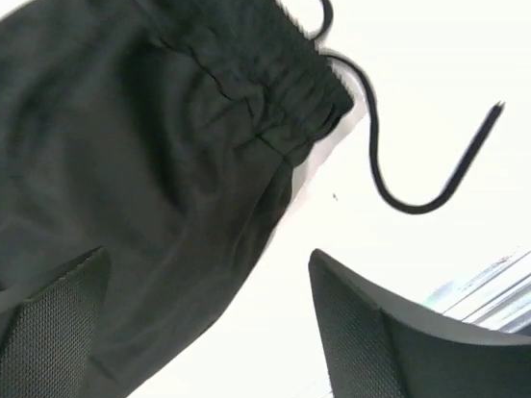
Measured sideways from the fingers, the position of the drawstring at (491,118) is 0.142 m to the right.
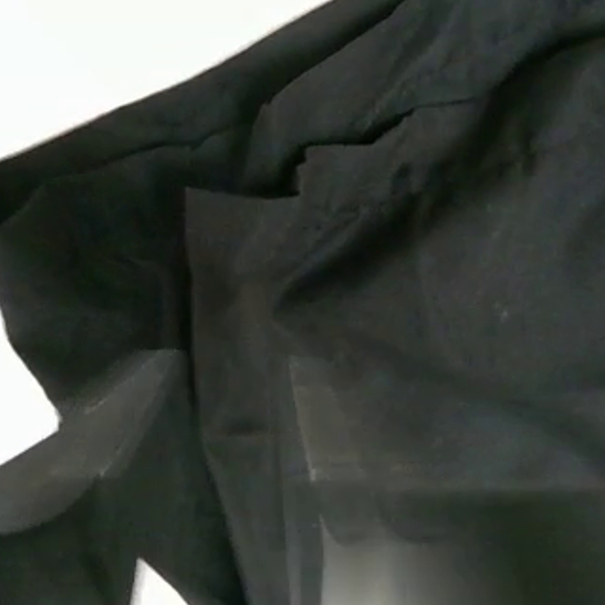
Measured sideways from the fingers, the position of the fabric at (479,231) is 0.065 m to the right.
